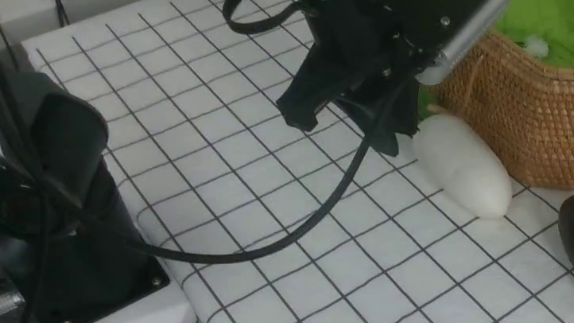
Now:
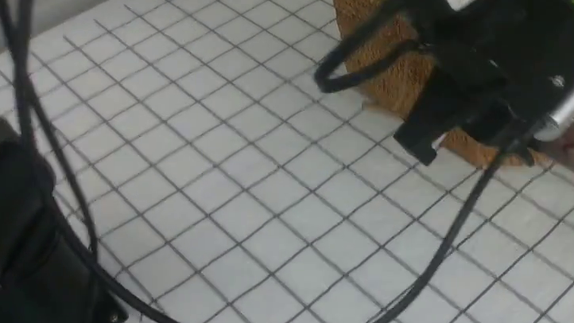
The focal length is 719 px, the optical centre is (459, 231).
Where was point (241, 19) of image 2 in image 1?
hidden
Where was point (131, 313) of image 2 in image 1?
[173, 279]
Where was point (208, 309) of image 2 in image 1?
[248, 286]
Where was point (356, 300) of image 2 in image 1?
[392, 296]
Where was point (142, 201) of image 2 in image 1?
[195, 177]
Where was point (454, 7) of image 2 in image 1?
moved
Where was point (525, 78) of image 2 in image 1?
moved
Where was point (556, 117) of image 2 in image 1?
moved
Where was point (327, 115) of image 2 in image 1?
hidden
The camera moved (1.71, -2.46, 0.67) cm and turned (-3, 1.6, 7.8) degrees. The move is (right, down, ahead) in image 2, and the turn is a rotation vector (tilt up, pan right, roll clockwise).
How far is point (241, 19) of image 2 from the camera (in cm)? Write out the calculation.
Same point in image 1: hidden, so can't triangulate
Depth by eye ≈ 83.3 cm
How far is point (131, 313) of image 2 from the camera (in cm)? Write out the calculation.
Same point in image 1: (173, 279)
Lens distortion: small
Without the rotation = (173, 279) rotated by (3, -1.6, -7.8) degrees = (157, 282)
Parallax in y = 282 − 313 = -31 px
Pixels from centre = 282 − 231 = 51 px
Depth = (focal length × move down − pixels from centre × move ahead) / parallax = (719 × (-2.46) − 51 × 0.67) / (-31) = (-1768.74 − 34.17) / (-31) = -1802.91 / (-31) = 58.2 cm
